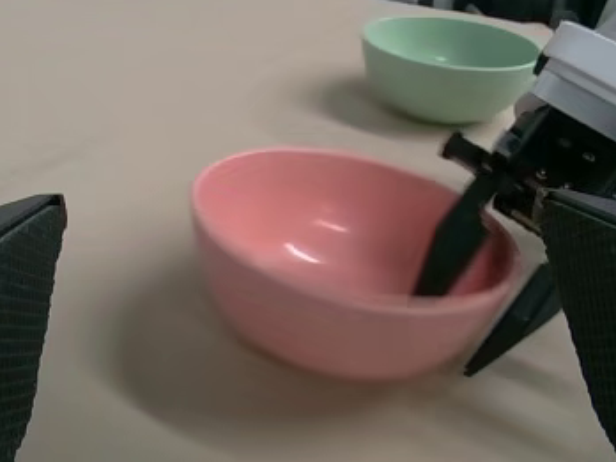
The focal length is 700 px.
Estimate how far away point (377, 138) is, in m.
0.488
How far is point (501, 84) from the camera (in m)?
0.474
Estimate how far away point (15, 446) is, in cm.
8.0
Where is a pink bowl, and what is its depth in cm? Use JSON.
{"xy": [314, 236], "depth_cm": 33.2}
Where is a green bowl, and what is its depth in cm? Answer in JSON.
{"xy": [416, 62], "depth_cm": 47.7}
